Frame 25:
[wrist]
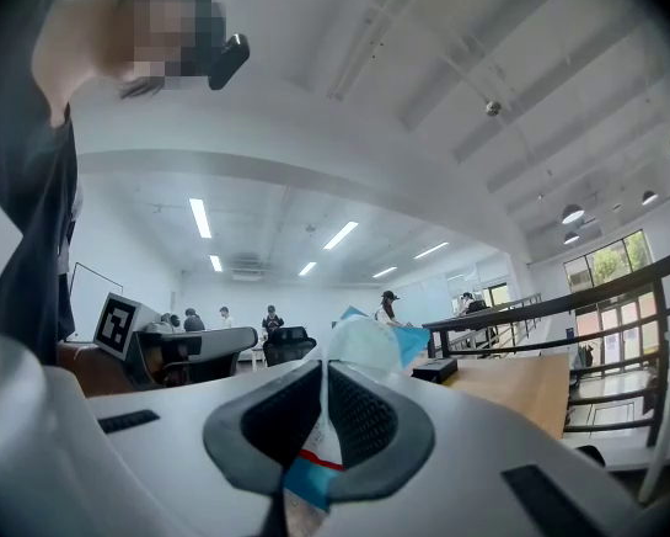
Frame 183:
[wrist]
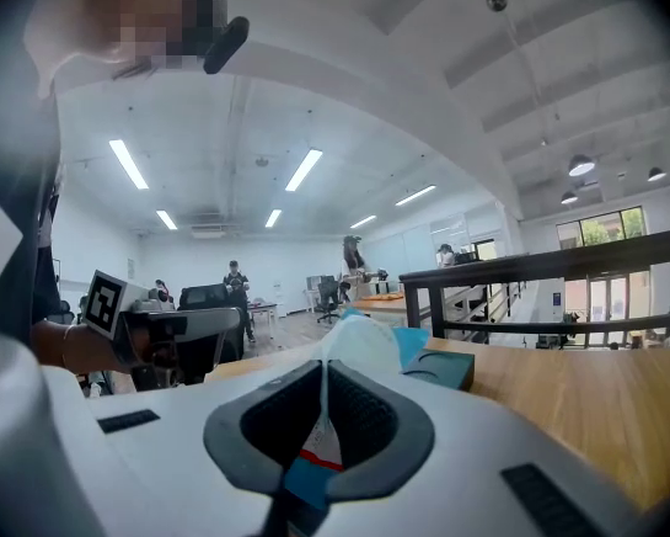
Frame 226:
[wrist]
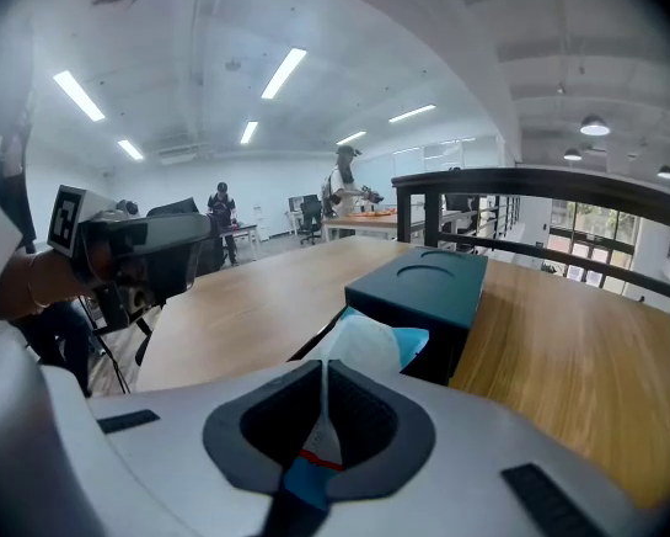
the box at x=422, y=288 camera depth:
0.2 m
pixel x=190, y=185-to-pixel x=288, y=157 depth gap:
1.2 m
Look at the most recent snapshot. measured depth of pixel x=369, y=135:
5.4 m
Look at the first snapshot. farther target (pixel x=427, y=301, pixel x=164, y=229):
pixel x=427, y=301
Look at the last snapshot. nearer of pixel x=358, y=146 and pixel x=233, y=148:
pixel x=233, y=148
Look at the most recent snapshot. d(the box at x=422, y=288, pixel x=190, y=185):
6.4 m
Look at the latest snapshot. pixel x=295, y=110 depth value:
4.0 m
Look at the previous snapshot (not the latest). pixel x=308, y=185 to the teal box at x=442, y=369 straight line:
5.1 m
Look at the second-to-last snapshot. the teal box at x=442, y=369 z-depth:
0.3 m
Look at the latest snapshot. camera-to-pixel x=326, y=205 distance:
2.1 m
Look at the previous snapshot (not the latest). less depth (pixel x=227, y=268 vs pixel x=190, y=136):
pixel x=190, y=136
